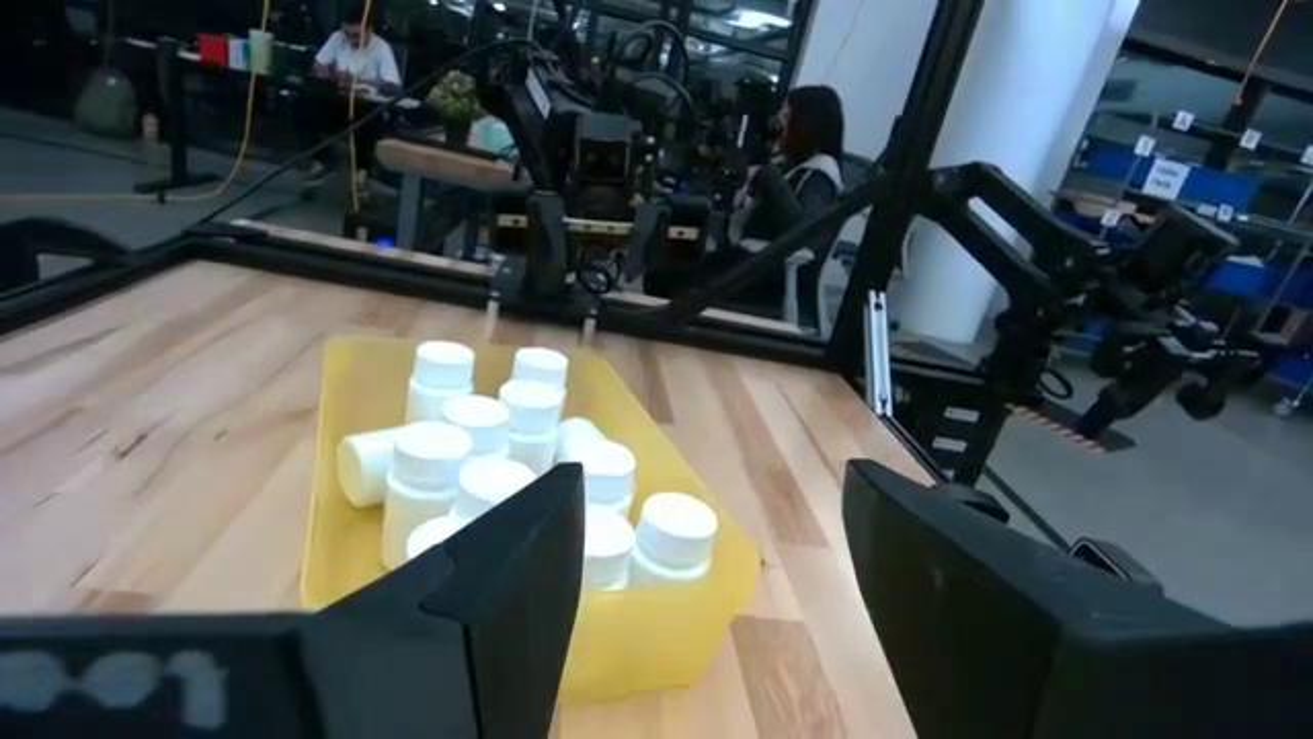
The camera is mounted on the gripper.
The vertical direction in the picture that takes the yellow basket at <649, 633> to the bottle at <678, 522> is up.
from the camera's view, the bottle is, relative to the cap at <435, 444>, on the right.
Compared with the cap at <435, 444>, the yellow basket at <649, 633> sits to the right in the photo.
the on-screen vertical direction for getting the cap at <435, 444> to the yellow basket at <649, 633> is down
